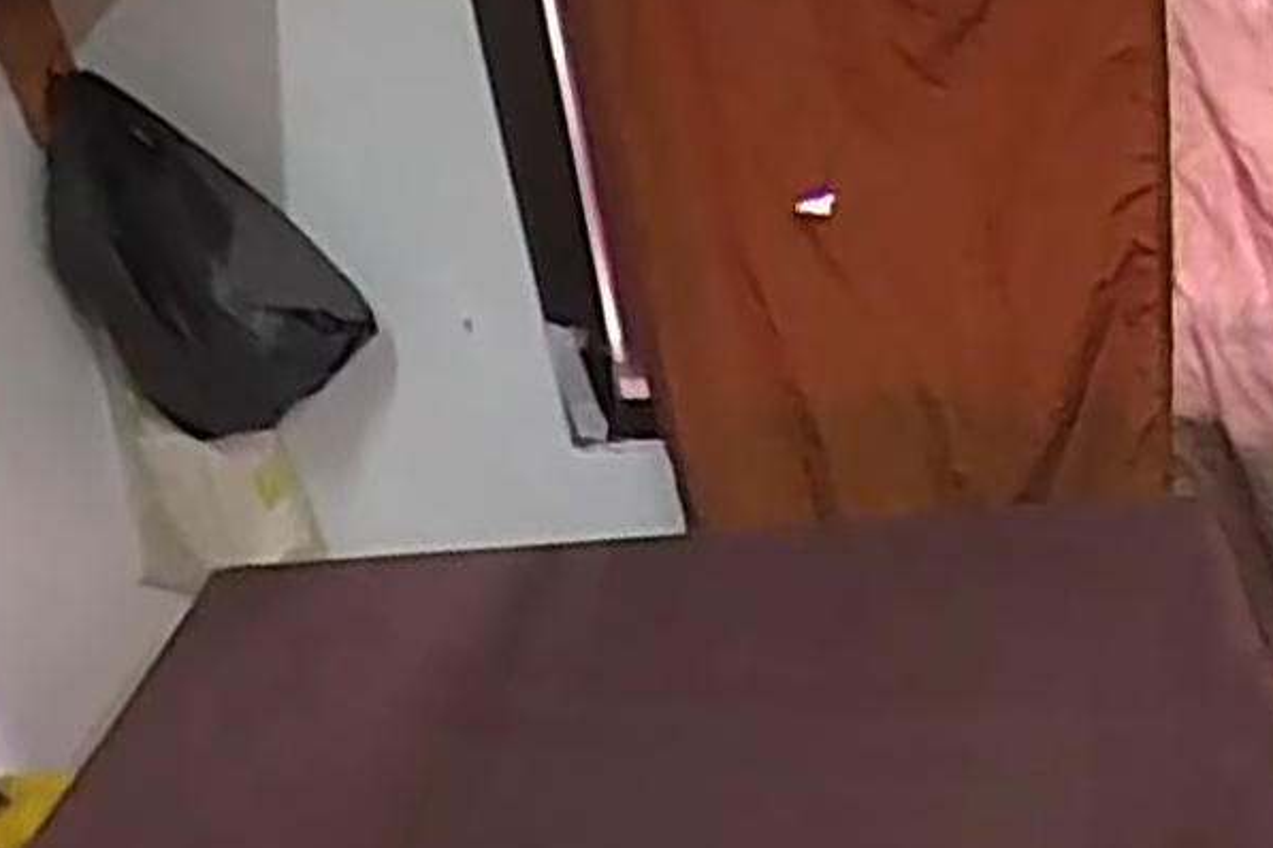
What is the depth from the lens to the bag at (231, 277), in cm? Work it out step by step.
Opposite edges: (50, 82), (339, 372)
True span parallel to the image plane ≈ 28.0 cm
Apparent span = √((339 - 50)² + (372 - 82)²) = 409 px
Focal length ≈ 1650 px
Depth = focal length × true span / apparent span = 1650 × 28.0 / 409 = 113.0 cm
